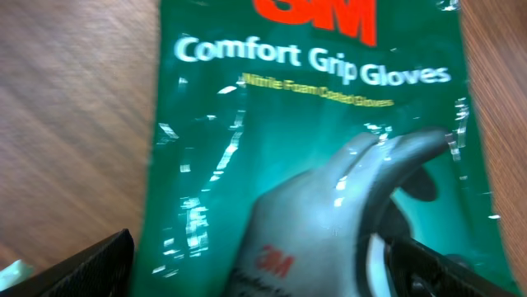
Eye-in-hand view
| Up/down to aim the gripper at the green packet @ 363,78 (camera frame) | up |
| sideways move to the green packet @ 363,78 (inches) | right by 2.3 |
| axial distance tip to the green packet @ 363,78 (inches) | 3.3 |
